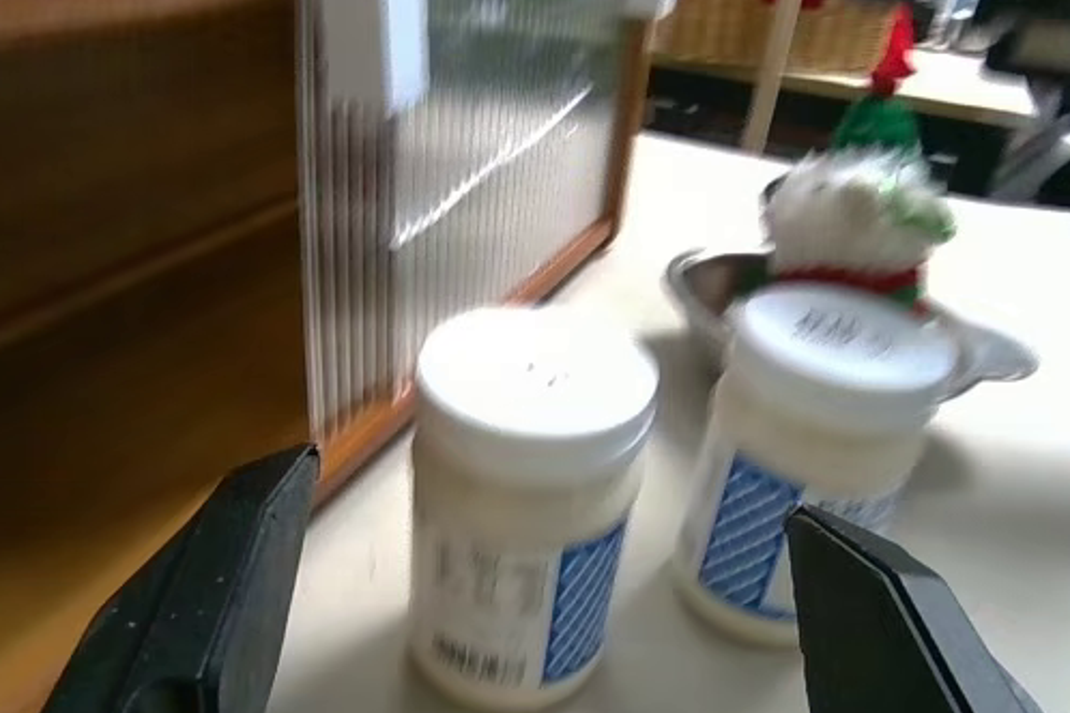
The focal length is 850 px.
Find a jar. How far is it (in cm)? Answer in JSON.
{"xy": [536, 398], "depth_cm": 19.5}
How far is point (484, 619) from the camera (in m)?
0.216
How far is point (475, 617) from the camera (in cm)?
21.7
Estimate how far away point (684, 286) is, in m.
0.377
